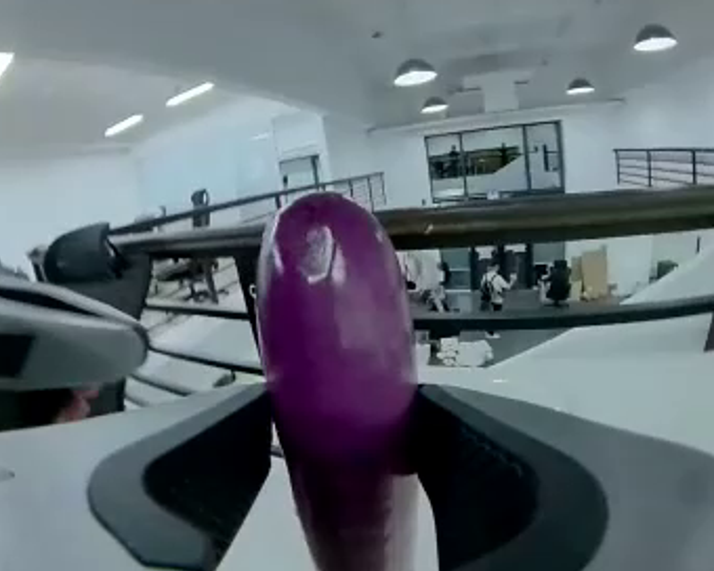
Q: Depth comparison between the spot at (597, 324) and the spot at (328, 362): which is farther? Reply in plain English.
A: Seen from the camera, of the spot at (597, 324) and the spot at (328, 362) the further one is the spot at (597, 324).
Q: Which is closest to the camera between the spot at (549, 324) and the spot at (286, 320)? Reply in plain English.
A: Measured from the camera, the closer of the spot at (549, 324) and the spot at (286, 320) is the spot at (286, 320).
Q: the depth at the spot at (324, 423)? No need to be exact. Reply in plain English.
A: From the viewpoint of this photo, the spot at (324, 423) is 12 cm away.
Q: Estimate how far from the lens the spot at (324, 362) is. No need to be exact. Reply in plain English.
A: In this image, the depth of the spot at (324, 362) is roughly 11 cm.
